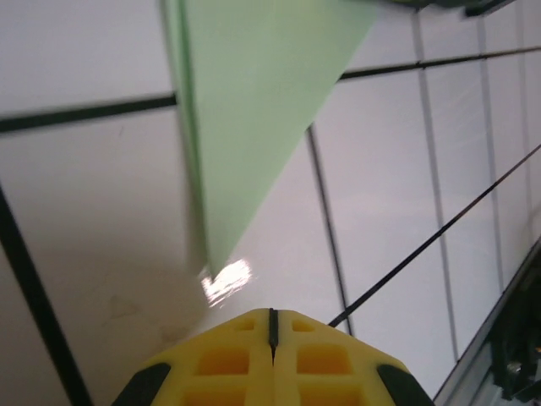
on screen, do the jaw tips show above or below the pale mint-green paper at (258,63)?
below
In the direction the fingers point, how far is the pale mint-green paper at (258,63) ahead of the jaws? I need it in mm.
55
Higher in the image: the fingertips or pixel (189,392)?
the fingertips
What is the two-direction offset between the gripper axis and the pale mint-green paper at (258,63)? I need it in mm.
left by 5, up by 65
